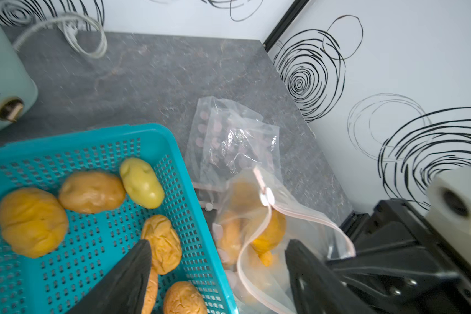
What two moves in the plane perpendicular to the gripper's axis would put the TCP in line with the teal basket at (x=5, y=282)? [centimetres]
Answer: left by 26.4 cm and down by 15.3 cm
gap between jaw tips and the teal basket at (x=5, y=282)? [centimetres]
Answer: 31.4 cm
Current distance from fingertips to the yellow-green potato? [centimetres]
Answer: 24.5 cm
